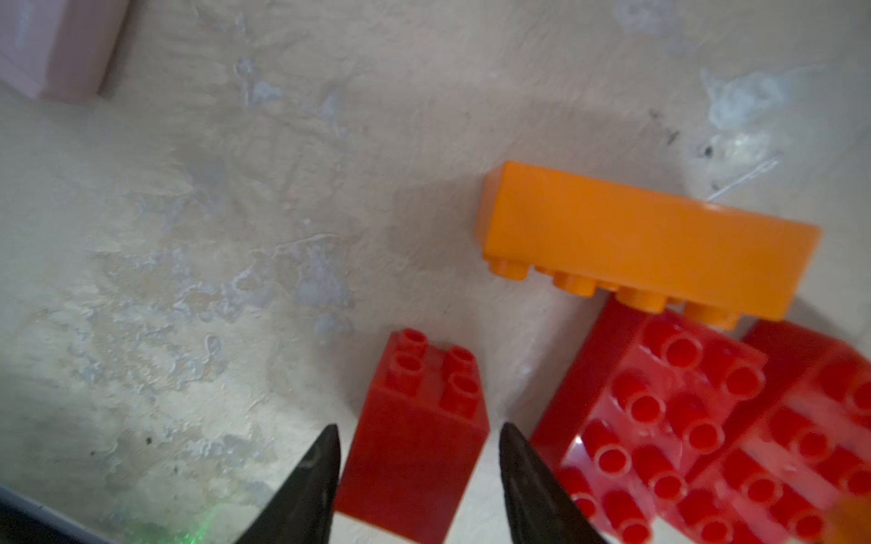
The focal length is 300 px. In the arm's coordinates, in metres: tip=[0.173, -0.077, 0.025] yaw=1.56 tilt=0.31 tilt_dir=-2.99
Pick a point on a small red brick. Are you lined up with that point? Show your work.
Small red brick: pixel (413, 451)
Going straight down, the gripper lands at: (421, 435)
Error right in the picture: about -0.001 m
Error up in the picture: about 0.009 m (as if seen from straight overhead; perspective puts the point's pixel below the landing spot)
Picture right, in the arm's axes = (cos(yaw), sin(yaw)) = (cos(1.56), sin(1.56)) = (0.011, 1.000)
Picture up, in the arm's axes = (-sin(yaw), cos(yaw)) = (-1.000, 0.011)
Move = error right * picture right + error up * picture up = -0.001 * (0.011, 1.000) + 0.009 * (-1.000, 0.011) = (-0.009, -0.001) m
Goal = tip + move = (0.173, -0.077) + (-0.009, -0.001) = (0.164, -0.078) m
Length of the move = sqrt((-0.009)^2 + (-0.001)^2) = 0.009 m
Lined up (within 0.02 m)? 0.009 < 0.02, so yes
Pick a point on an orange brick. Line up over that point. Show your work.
Orange brick: pixel (646, 240)
Going straight down, the gripper lands at: (421, 435)
Error right in the picture: about 0.048 m
Error up in the picture: about 0.060 m
Picture right, in the arm's axes = (cos(yaw), sin(yaw)) = (cos(1.56), sin(1.56)) = (0.011, 1.000)
Picture up, in the arm's axes = (-sin(yaw), cos(yaw)) = (-1.000, 0.011)
Move = error right * picture right + error up * picture up = 0.048 * (0.011, 1.000) + 0.060 * (-1.000, 0.011) = (-0.059, 0.049) m
Goal = tip + move = (0.173, -0.077) + (-0.059, 0.049) = (0.114, -0.028) m
Length of the move = sqrt((-0.059)^2 + 0.049^2) = 0.077 m
Lined up before moving (within 0.02 m)? 0.077 >= 0.02, so no
